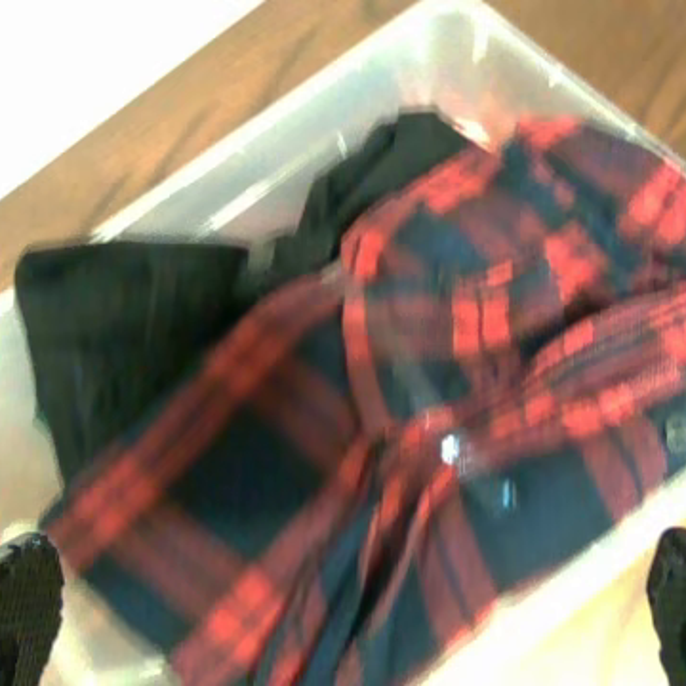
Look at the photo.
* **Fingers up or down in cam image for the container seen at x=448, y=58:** Up
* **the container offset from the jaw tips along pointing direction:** 13 inches
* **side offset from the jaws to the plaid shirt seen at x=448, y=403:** Right: 2 inches
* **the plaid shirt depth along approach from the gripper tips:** 6 inches
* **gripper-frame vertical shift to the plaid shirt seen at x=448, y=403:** Down: 3 inches
